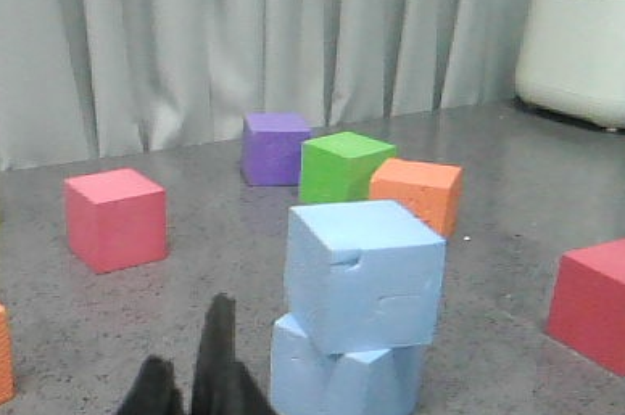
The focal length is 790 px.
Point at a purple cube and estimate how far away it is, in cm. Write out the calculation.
Pixel: (274, 135)
Endpoints: (276, 113), (276, 184)
Size in the image = 184 − 113 = 71 px
Physical size ≈ 7.4 cm
Distance from the camera = focal length × physical size ÷ size in the image = 790 × 7.4 ÷ 71 = 82.3 cm
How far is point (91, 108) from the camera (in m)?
0.855
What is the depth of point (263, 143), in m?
0.777
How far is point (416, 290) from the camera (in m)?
0.398
